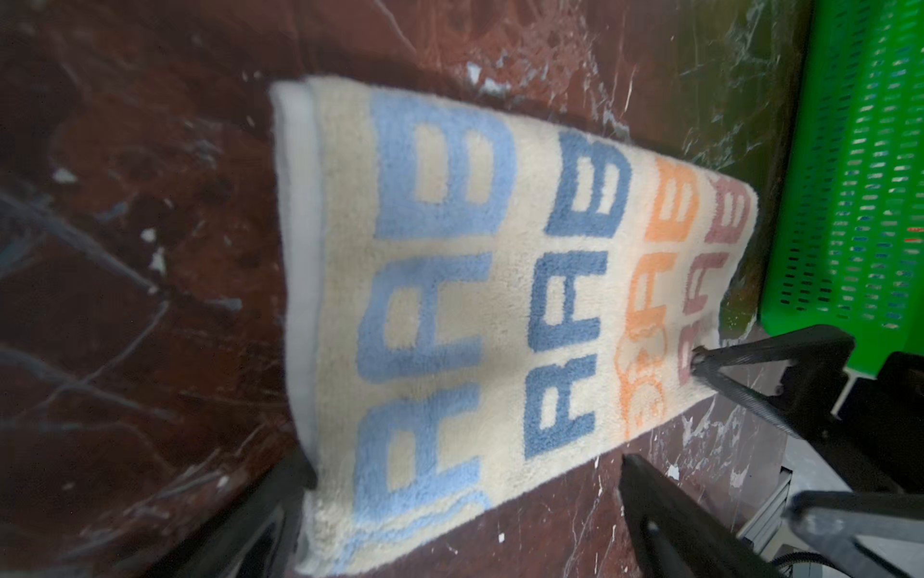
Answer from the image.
**Question:** If this photo were flipped vertically, which side would the green basket @ x=845, y=275 be on, left or right?
**Answer:** right

**Question:** If you counted objects on each side of the photo's vertical midline, which side's count, right or left, would include the green basket @ x=845, y=275?
**Answer:** right

